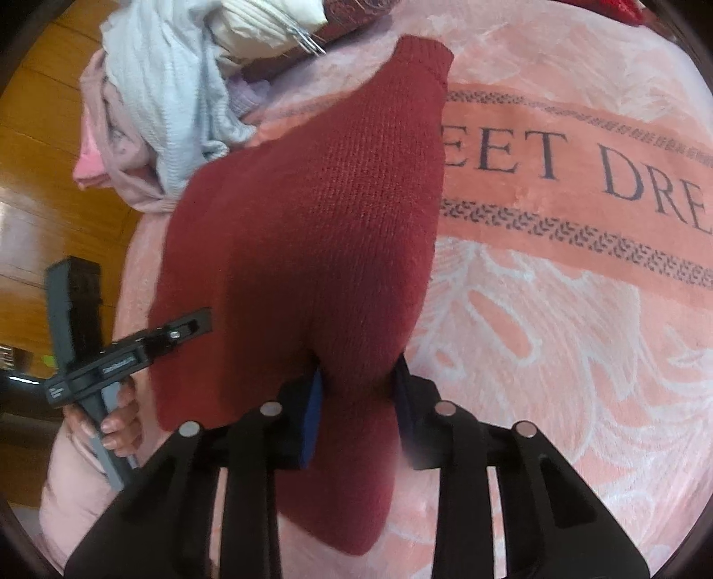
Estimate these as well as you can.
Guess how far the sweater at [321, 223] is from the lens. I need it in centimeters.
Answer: 11.6 cm
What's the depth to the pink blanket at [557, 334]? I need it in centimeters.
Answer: 11.5 cm
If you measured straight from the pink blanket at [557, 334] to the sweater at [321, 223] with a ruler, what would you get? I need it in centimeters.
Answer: 13.2 cm
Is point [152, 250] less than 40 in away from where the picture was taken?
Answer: Yes
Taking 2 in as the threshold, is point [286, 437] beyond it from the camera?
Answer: Yes
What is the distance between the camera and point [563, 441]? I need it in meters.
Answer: 0.100 m
